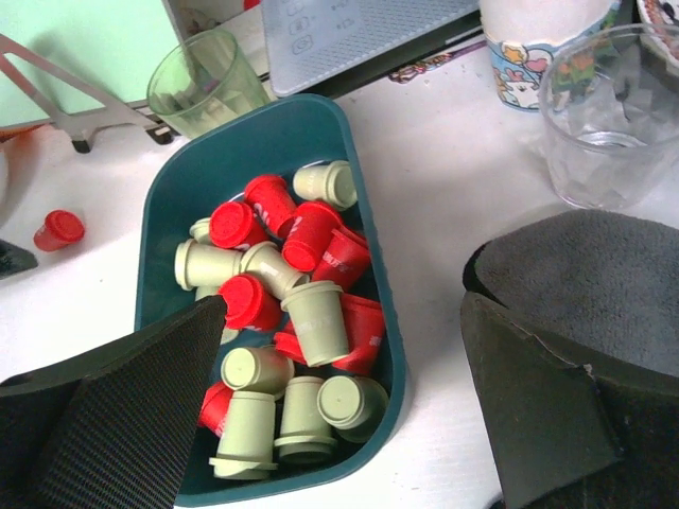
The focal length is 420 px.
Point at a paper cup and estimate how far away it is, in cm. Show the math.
Position in the image: (312, 302)
Edges: (308, 283), (326, 363)
Span in the image = √((326 − 308)² + (363 − 283)²) = 82 px
Physical span ≈ 4.4 cm
Depth = focal length × physical span / span in the image = 420 × 4.4 / 82 = 22.5 cm
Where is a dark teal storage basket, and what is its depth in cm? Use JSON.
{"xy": [298, 132], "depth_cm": 31.1}
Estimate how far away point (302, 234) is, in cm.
27.2
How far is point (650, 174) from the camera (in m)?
0.20
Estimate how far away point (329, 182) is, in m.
0.29
